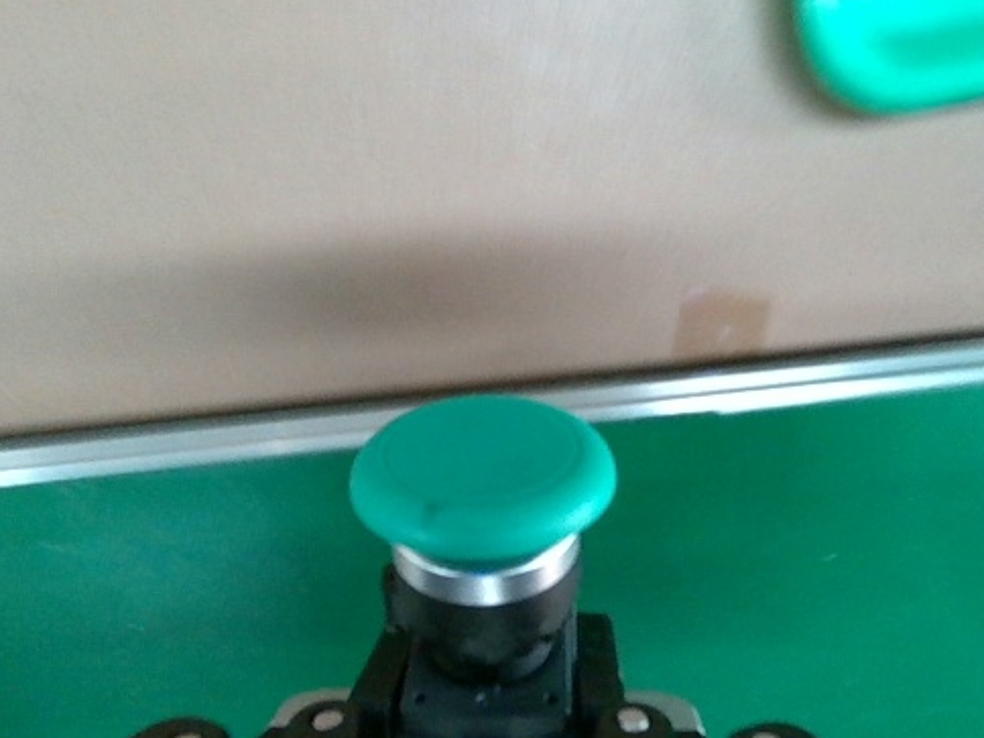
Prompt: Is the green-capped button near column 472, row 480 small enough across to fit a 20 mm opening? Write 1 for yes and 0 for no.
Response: 0

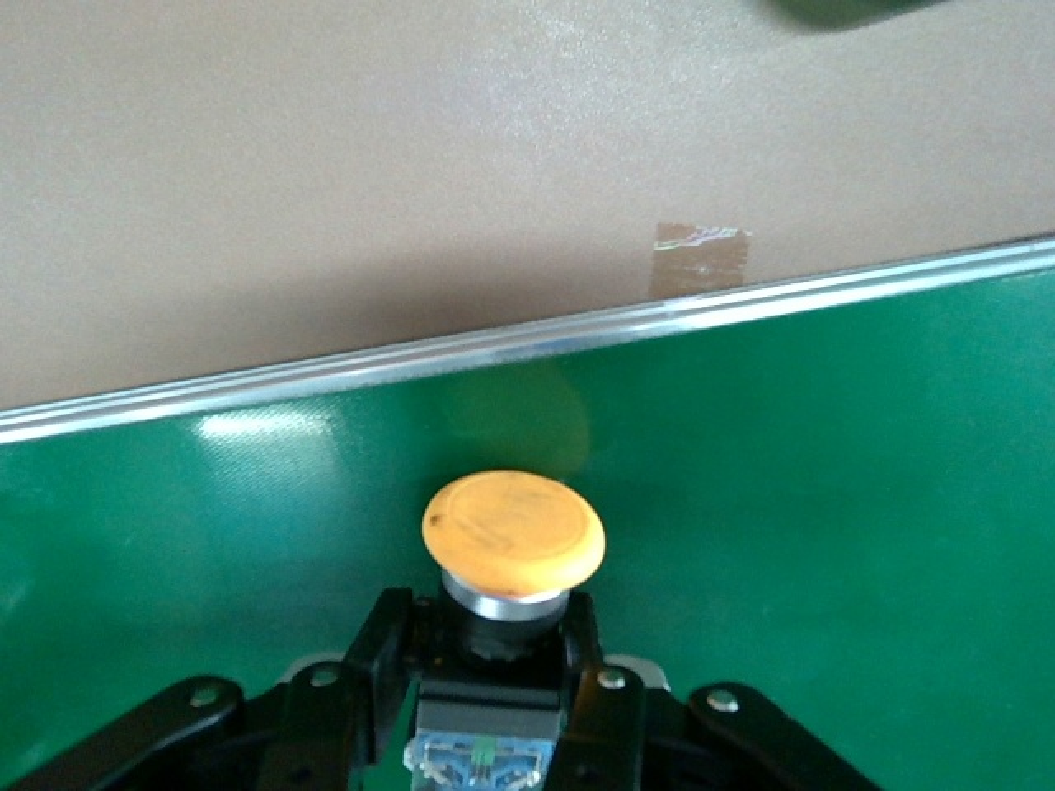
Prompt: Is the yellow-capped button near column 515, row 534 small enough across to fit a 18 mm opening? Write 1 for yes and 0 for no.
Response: 0

